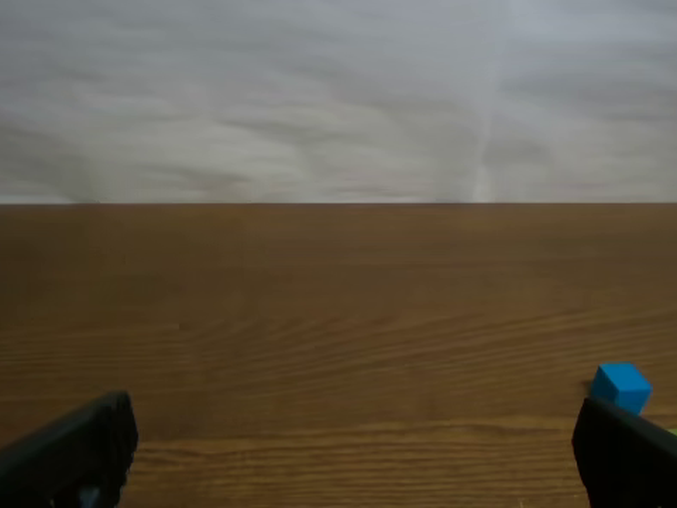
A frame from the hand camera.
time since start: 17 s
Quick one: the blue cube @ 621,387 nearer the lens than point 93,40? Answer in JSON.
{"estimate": true}

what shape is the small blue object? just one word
cube

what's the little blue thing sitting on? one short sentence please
it's sitting on a brown wooden surface.

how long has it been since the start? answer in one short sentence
it's been 17 seconds since the start.

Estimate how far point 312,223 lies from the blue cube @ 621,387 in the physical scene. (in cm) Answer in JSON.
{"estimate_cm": 38.4}

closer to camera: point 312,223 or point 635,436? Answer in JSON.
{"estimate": "point 635,436"}

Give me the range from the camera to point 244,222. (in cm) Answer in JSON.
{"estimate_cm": 58.7}

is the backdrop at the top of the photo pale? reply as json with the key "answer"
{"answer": "yes"}

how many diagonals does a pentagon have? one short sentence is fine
a pentagon has five diagonals.

